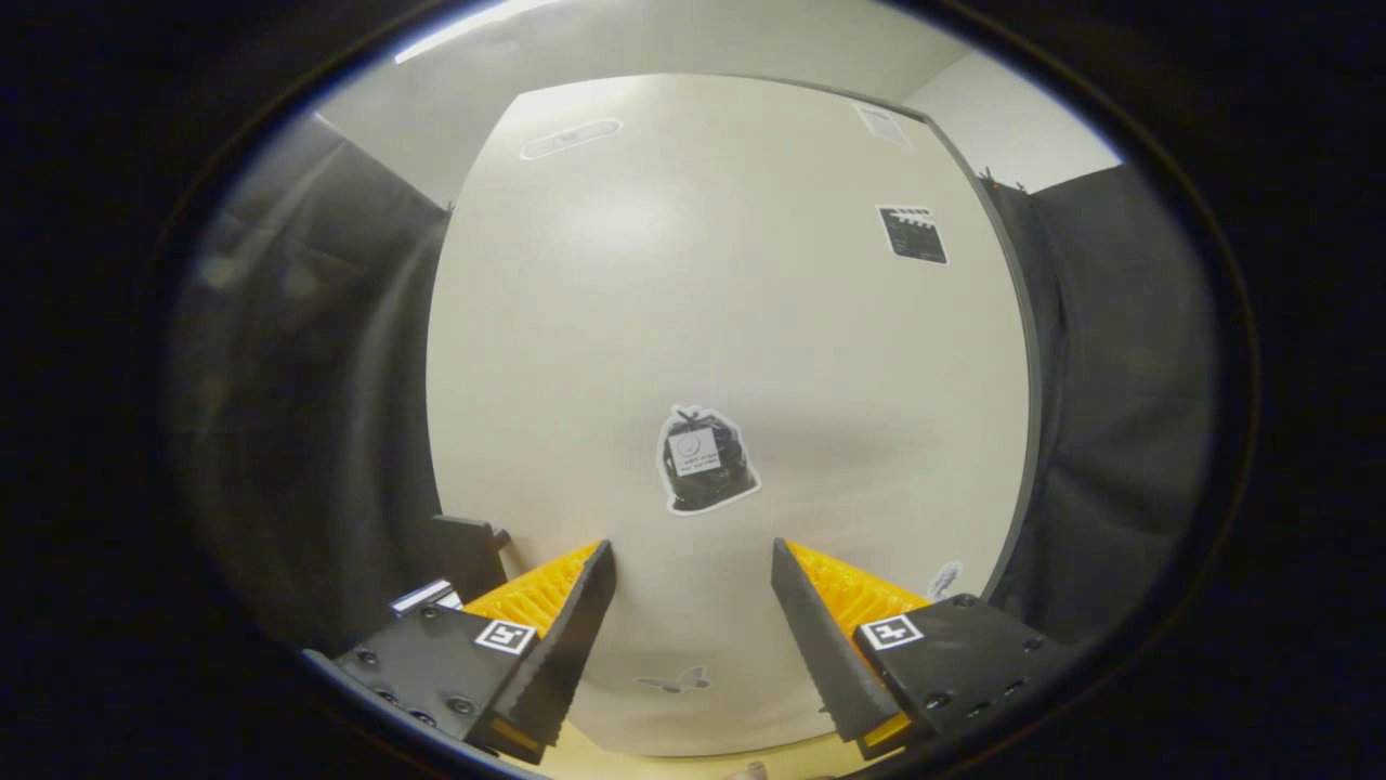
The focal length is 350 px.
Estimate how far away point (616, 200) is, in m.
0.155
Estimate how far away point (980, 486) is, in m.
0.145
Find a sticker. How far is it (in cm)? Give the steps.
Location: (705, 467)
Edge pixels: (656, 467), (745, 443)
Size in the image = √((745 - 656)² + (467 - 443)²) = 92 px
Real size ≈ 4.0 cm
Distance = focal length × real size / size in the image = 350 × 4.0 / 92 = 15.2 cm
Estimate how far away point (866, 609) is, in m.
0.082
